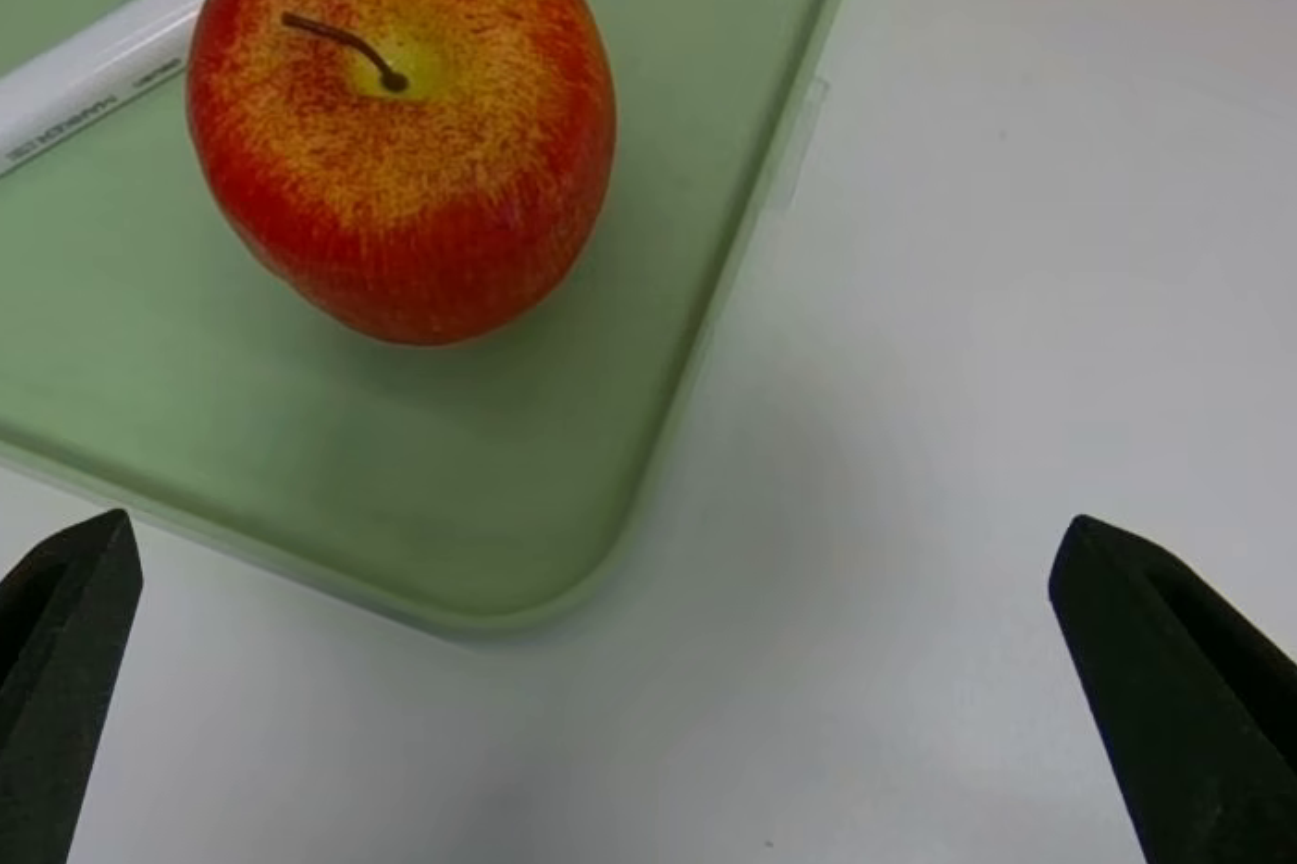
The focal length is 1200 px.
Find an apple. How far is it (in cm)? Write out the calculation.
Position in the image: (398, 61)
Edge pixels: (193, 139), (613, 139)
Size in the image = 613 - 193 = 420 px
Physical size ≈ 7.4 cm
Distance from the camera = focal length * physical size / size in the image = 1200 * 7.4 / 420 = 21.1 cm
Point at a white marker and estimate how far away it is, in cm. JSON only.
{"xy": [119, 58], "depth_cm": 27.2}
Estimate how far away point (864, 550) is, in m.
0.250
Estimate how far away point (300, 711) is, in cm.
26.8
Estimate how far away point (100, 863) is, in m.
0.273
